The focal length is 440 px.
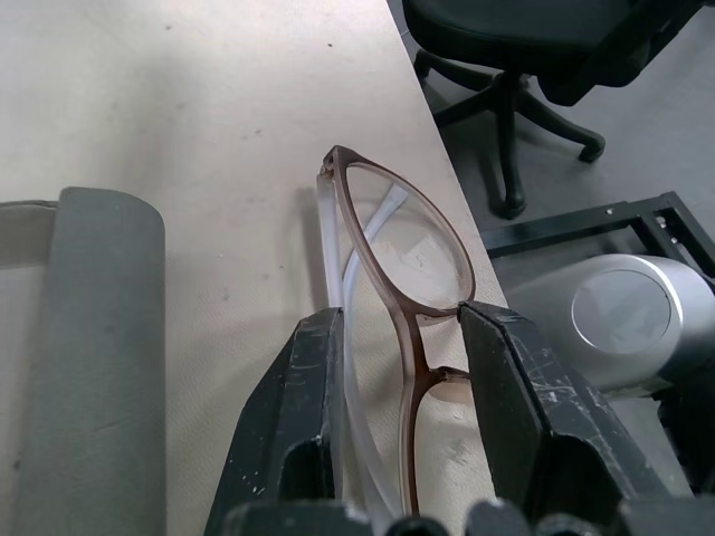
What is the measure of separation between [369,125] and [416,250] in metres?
0.053

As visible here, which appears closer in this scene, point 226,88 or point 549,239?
point 226,88

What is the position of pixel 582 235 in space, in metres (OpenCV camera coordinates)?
(0.464, -0.074, 0.896)

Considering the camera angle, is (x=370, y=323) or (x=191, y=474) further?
(x=370, y=323)

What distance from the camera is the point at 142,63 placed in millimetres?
159

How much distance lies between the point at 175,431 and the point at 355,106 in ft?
0.396

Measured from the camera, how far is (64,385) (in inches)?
3.11

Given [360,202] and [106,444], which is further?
[360,202]

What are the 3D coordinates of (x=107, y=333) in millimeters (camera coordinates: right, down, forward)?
(-50, 12, 87)

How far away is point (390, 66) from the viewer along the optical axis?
17.2 centimetres

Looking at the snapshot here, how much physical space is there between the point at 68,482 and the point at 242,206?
0.277ft

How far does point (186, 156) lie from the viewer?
0.141 metres

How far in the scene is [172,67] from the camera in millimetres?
160

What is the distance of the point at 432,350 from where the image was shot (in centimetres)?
11.7

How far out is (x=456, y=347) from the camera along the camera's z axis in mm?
118

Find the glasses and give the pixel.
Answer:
(397, 250)

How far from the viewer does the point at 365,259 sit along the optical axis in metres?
0.122
